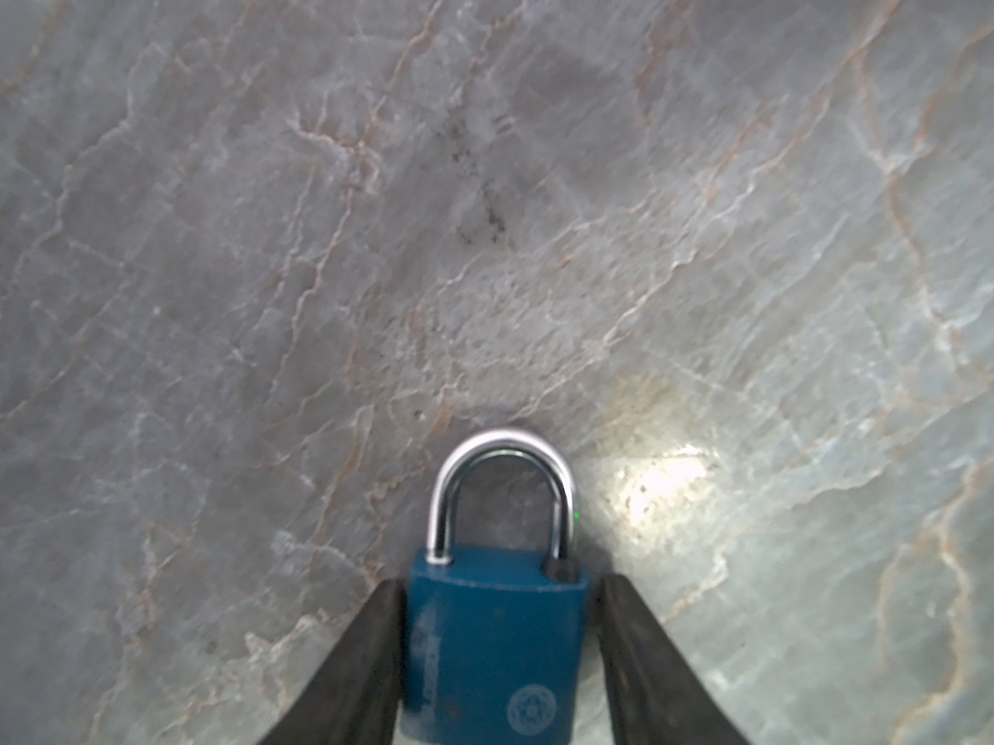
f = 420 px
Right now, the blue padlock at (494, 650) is 1.2 centimetres from the gripper tips.
